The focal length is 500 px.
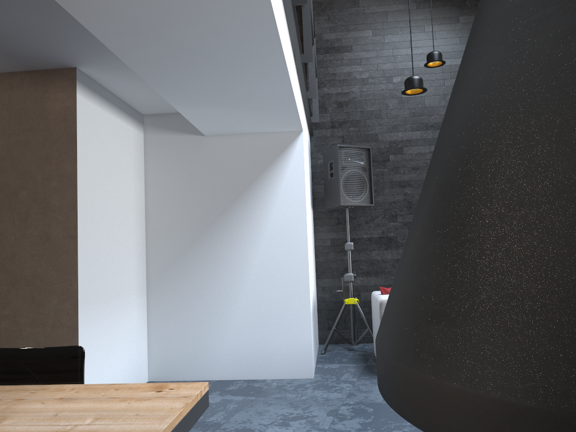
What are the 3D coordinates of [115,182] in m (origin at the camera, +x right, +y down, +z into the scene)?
(-1.41, -0.26, 4.07)

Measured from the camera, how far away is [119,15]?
90.4 inches

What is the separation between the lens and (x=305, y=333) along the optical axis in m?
4.47

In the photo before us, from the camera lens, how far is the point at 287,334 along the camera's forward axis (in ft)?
14.7

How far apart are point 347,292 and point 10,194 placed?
3853mm

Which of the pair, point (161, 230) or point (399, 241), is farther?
point (399, 241)

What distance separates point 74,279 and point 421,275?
308 centimetres

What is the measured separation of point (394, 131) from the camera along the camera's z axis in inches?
242

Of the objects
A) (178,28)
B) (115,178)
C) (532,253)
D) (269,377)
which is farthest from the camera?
(269,377)

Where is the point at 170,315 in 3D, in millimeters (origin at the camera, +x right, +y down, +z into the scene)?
(-1086, 924, 4596)

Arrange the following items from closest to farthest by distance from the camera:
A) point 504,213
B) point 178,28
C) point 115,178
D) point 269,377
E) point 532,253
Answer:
point 532,253
point 504,213
point 178,28
point 115,178
point 269,377

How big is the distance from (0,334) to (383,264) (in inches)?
161

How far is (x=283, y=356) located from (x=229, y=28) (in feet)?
9.78

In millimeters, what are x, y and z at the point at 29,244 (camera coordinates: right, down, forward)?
(-1789, 204, 3454)

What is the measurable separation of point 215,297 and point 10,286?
1.70 metres

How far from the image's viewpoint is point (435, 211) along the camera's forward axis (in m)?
0.87

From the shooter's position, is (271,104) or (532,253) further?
(271,104)

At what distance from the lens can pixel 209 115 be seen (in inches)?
157

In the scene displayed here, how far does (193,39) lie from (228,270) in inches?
96.5

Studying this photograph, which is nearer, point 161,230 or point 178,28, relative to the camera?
point 178,28

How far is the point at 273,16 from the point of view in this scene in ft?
7.76

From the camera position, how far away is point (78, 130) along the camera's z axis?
11.5 ft

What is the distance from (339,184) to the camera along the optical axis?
17.9ft
